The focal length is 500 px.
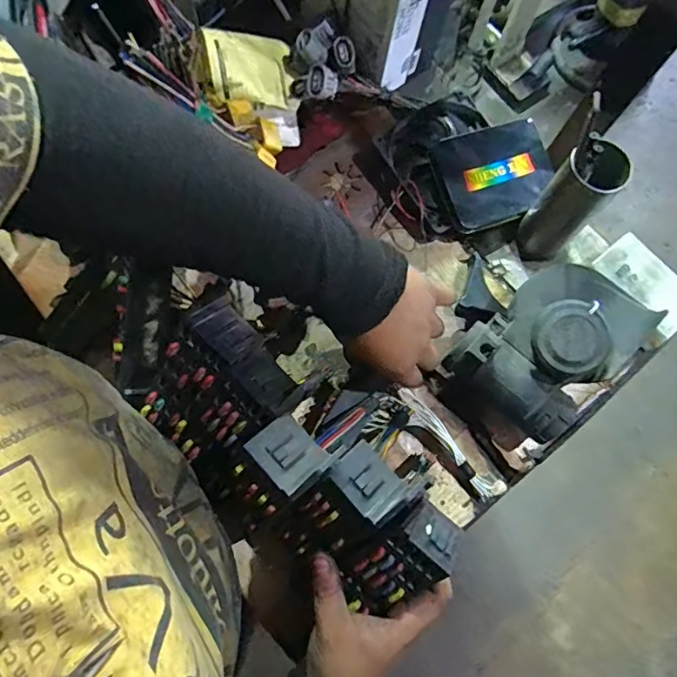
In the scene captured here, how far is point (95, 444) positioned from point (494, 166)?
438 millimetres

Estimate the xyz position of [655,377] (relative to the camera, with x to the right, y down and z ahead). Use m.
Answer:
(0.885, 0.108, 1.374)

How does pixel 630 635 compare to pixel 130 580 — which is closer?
pixel 130 580

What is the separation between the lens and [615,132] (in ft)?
5.194

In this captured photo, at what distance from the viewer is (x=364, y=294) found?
0.330 metres

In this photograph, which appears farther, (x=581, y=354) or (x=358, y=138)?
(x=358, y=138)

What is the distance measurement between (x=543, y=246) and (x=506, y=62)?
135.8 centimetres

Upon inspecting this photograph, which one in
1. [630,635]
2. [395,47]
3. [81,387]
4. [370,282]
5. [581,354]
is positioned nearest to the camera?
[81,387]

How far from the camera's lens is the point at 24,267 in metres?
0.491

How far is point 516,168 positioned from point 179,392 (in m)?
0.394

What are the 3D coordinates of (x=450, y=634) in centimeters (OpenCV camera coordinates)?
(27.8, 73.5, 122.2)

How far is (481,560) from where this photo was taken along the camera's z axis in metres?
1.286

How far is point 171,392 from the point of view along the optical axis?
36.3cm

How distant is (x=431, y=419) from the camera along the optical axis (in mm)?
446

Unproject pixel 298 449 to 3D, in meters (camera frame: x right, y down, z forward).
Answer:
(-0.024, 0.068, 0.305)

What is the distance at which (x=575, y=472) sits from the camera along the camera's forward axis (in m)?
1.334

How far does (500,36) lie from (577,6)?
0.358 metres

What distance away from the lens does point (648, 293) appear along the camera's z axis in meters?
0.472

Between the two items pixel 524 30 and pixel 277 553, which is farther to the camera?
pixel 524 30

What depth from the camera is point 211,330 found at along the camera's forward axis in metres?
0.331

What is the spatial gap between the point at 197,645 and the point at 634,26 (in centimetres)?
204.8

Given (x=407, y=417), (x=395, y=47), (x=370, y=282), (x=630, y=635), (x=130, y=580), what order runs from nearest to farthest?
(x=130, y=580), (x=370, y=282), (x=407, y=417), (x=395, y=47), (x=630, y=635)

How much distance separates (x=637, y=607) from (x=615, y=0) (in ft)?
5.904
